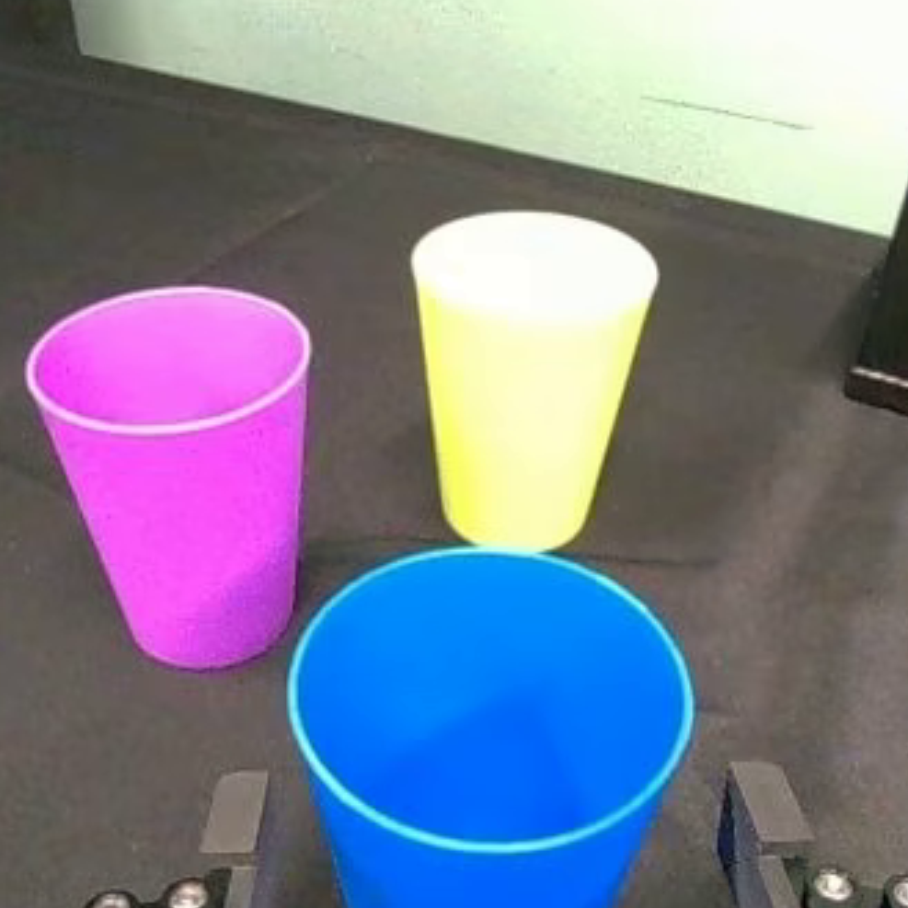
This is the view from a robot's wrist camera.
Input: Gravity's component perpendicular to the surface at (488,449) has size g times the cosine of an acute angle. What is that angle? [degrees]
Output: 83°.
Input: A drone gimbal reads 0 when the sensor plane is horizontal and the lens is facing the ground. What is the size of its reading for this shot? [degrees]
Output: 55°.
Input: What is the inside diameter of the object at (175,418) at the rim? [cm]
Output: 6.1 cm.
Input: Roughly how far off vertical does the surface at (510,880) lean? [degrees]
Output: 7°.
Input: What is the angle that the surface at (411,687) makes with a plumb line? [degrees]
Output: 5°.
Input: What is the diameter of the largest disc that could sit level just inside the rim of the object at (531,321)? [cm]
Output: 6.0 cm.
